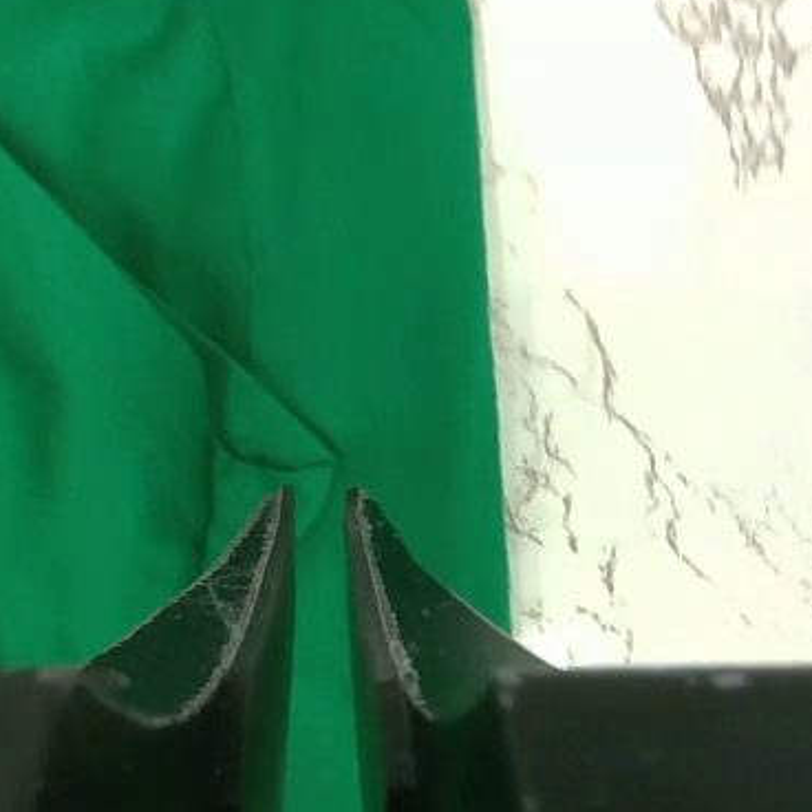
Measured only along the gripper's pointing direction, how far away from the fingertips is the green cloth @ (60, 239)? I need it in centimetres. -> 7cm.
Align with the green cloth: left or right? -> Left.
